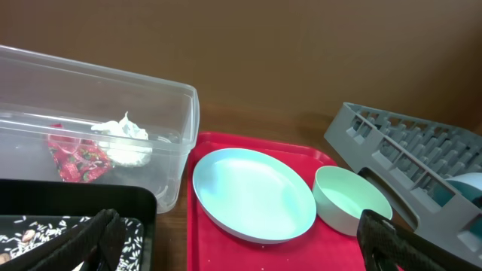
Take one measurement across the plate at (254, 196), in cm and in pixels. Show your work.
Real span ≈ 18.2 cm
Edges: (195, 167), (311, 225)
Span in the image = √((311 − 195)² + (225 − 167)²) = 130 px
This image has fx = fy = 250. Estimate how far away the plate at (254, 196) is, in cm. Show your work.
Depth = focal length × real span ÷ span in the image = 250 × 18.2 ÷ 130 = 35.0 cm
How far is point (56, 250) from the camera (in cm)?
6.3
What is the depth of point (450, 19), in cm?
62.1
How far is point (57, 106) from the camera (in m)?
0.38
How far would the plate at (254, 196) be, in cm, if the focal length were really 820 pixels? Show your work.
Depth = focal length × real span ÷ span in the image = 820 × 18.2 ÷ 130 = 114.8 cm
